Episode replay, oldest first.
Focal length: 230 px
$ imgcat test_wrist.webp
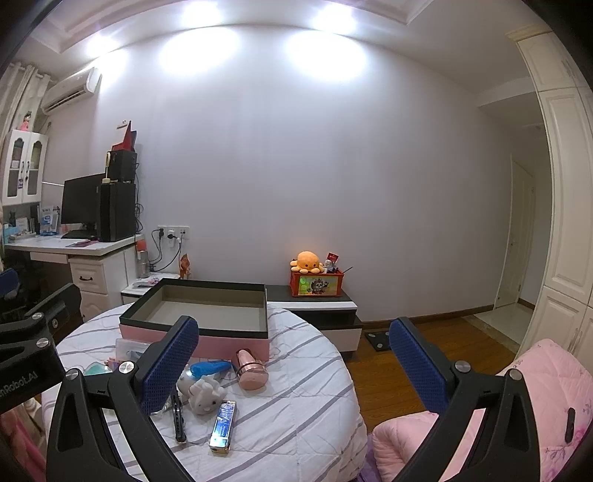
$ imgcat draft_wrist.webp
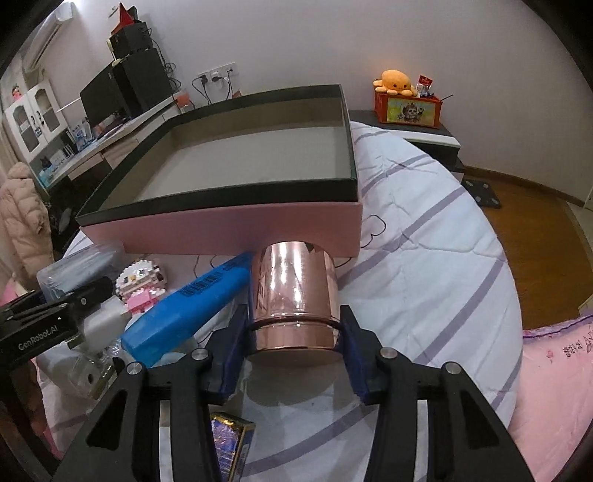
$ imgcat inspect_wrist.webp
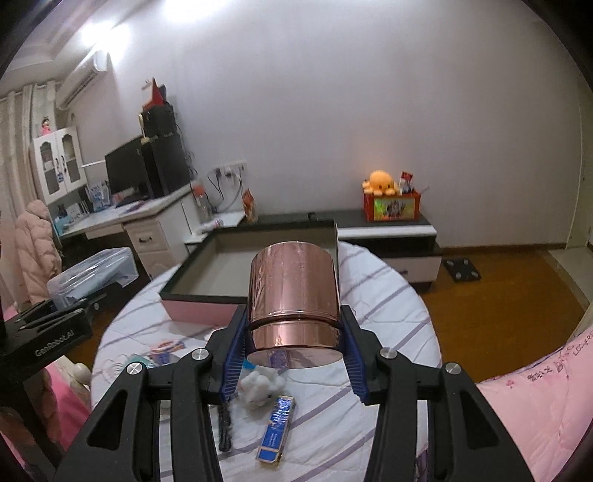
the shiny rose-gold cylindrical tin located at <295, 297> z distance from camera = 9.2 cm
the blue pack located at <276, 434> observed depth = 17.1 cm
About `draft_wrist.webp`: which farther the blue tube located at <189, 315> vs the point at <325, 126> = the point at <325, 126>
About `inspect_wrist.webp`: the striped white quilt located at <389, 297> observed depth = 32.6 cm
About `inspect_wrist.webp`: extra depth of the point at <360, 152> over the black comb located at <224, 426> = 108.2 cm
